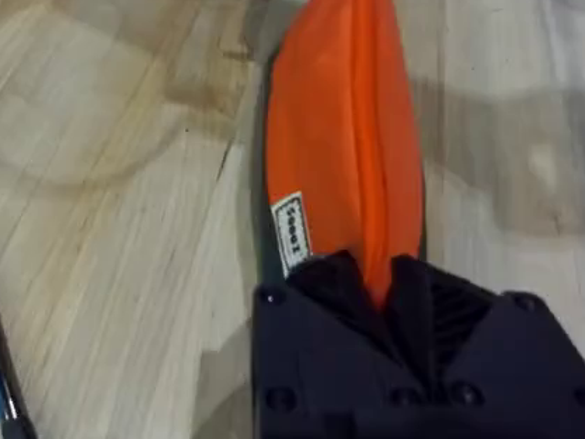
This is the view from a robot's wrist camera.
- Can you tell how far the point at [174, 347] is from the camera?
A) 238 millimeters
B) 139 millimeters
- A) 238 millimeters
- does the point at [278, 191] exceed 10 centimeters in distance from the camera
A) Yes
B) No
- A) Yes
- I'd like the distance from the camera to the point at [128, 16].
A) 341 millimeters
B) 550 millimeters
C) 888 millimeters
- A) 341 millimeters
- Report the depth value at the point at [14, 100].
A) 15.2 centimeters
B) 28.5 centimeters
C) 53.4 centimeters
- B) 28.5 centimeters
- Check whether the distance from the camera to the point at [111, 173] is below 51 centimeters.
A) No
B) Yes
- B) Yes
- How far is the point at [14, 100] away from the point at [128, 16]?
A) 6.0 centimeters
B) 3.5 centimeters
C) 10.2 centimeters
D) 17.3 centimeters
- C) 10.2 centimeters
